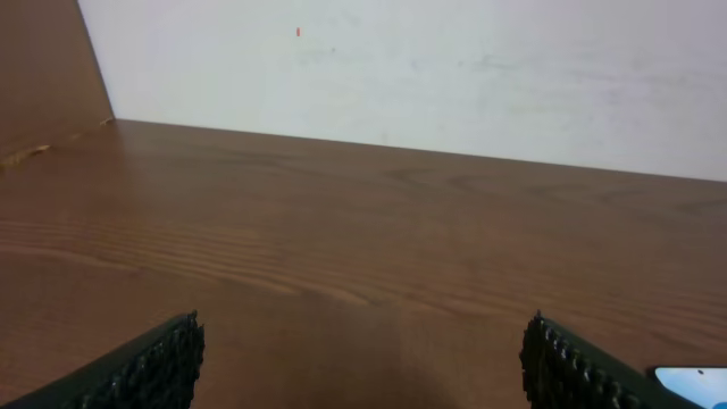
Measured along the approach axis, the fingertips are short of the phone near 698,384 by 10.8 cm.
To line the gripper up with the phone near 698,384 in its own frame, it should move 23.7 cm right and 15.8 cm down.
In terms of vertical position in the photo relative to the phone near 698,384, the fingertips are further up.
